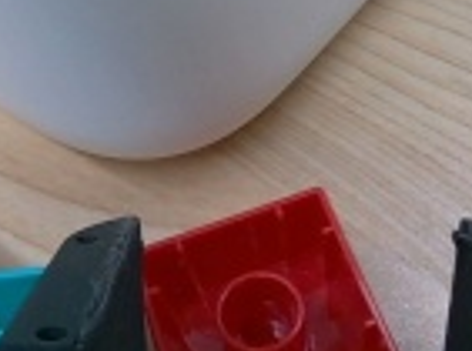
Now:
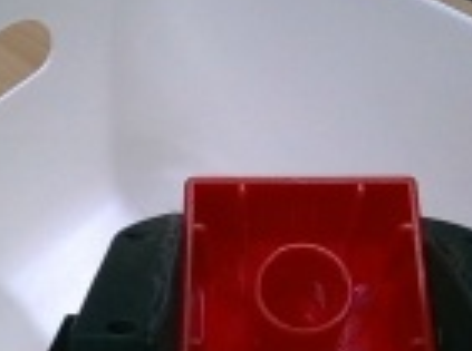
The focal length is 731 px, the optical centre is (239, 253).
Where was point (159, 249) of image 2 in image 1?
on the gripper
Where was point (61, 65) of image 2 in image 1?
out of view
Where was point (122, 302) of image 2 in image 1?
on the gripper
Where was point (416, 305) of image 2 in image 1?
on the gripper
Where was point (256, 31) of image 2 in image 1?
out of view
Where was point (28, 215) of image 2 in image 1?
out of view
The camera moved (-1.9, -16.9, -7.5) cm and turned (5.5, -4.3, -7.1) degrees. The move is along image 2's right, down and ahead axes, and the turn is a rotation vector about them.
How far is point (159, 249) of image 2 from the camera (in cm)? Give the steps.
Same point in image 1: it moves with the camera, so can't triangulate
Estimated depth ≈ 9.4 cm
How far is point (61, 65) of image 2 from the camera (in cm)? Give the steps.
Same point in image 1: out of view, so can't triangulate
Estimated depth ≈ 29.7 cm
